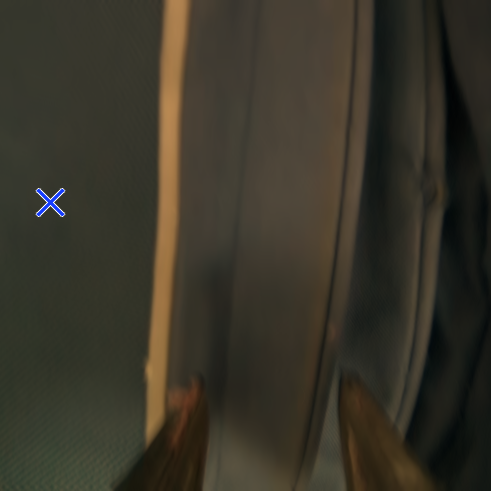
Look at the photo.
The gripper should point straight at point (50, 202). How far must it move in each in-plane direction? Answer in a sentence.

Move 0.080 metres left and 0.045 metres up to align with point (50, 202).

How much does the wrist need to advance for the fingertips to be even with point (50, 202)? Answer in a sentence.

That'd be 0.042 metres.

